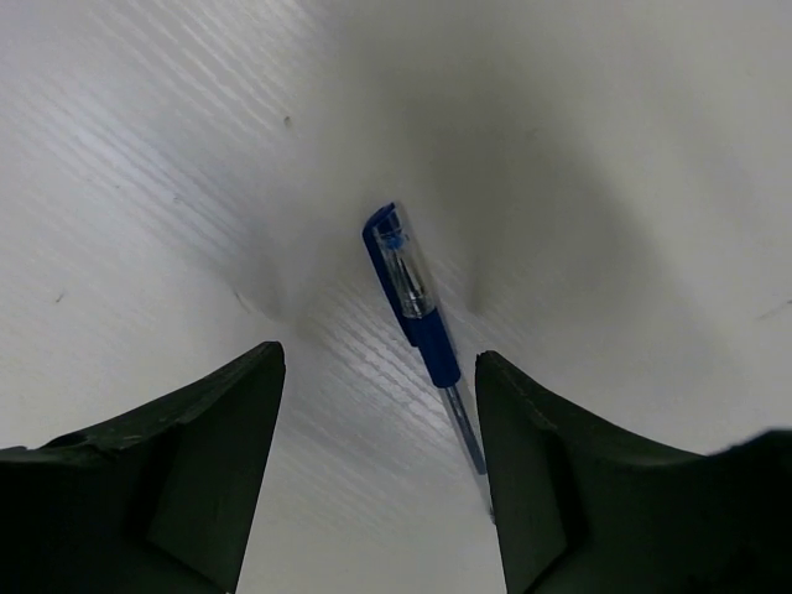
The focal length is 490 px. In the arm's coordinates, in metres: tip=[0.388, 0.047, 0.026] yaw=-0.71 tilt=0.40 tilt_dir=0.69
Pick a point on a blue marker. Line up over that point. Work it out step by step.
Blue marker: at (389, 241)
Spot straight below the gripper: (375, 331)
Gap right in the image ≈ 0.005 m
Gap up in the image ≈ 0.034 m
Image right, in the arm's axes = (cos(yaw), sin(yaw)) = (cos(-0.71), sin(-0.71)) = (0.758, -0.652)
Image up, in the arm's axes = (-sin(yaw), cos(yaw)) = (0.652, 0.758)
Move = gap right × image right + gap up × image up = 0.005 × (0.758, -0.652) + 0.034 × (0.652, 0.758) = (0.026, 0.023) m
Goal = tip + move = (0.388, 0.047) + (0.026, 0.023) = (0.414, 0.070) m
Length of the move = √(0.026² + 0.023²) = 0.035 m
Lined up before the move (within 0.02 m)? 0.035 ≥ 0.02, so no
